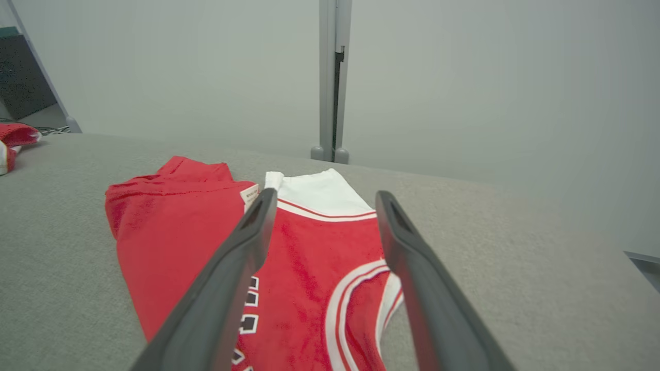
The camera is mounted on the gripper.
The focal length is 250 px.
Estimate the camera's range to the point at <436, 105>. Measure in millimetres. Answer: That's 574 millimetres.
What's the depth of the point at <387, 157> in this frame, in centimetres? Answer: 67.8 centimetres, roughly.
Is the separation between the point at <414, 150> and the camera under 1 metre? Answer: yes
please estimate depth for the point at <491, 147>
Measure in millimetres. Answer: Roughly 593 millimetres.
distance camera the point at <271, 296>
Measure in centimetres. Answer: Approximately 20.6 centimetres.
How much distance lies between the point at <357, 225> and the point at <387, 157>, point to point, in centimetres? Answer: Approximately 43.9 centimetres.
